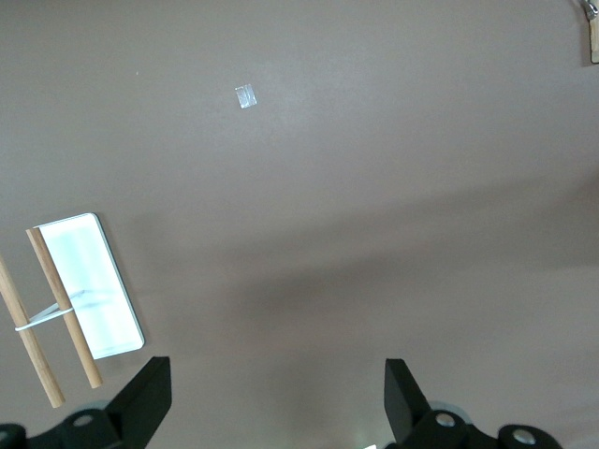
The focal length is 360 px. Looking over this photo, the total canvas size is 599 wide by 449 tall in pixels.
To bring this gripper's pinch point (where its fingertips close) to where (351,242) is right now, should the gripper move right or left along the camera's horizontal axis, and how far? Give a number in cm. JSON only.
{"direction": "right", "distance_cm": 9.0}

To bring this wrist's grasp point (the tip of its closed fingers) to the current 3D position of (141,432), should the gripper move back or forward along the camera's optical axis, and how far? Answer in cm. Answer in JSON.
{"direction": "back", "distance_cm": 4.1}

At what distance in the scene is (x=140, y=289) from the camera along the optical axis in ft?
1.989

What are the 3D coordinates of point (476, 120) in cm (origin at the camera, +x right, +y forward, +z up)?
(26.8, 55.3, 16.6)

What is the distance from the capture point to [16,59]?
0.529 m

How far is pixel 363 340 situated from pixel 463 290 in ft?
0.626

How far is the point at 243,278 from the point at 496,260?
1.384 ft

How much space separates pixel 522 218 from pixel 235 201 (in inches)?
18.34

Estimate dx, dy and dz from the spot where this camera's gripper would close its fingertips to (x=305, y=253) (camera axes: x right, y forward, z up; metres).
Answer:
(0.015, 0.431, 0.022)

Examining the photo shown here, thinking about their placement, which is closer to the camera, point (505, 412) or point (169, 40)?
point (169, 40)

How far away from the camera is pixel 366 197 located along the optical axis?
0.577 metres

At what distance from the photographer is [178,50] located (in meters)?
0.529

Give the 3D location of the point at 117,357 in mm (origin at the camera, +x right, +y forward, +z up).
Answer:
(-325, 632, -227)

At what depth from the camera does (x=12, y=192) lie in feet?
1.870

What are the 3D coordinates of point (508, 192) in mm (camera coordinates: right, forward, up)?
(330, 577, 58)

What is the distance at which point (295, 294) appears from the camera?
0.611 meters

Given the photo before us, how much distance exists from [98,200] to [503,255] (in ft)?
2.181

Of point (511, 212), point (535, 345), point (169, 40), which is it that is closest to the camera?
point (169, 40)

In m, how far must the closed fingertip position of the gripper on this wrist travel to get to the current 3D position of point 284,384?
0.530

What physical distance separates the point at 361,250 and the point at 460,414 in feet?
1.207

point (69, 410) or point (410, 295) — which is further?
point (69, 410)

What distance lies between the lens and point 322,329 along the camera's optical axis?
0.625 m

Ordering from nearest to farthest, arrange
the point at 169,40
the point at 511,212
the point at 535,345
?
the point at 169,40 → the point at 511,212 → the point at 535,345

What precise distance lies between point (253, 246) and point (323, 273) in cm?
12.4

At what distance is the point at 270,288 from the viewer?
60.8 centimetres

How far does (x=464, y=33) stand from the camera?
52.7 cm

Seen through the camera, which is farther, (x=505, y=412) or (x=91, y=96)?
(x=505, y=412)
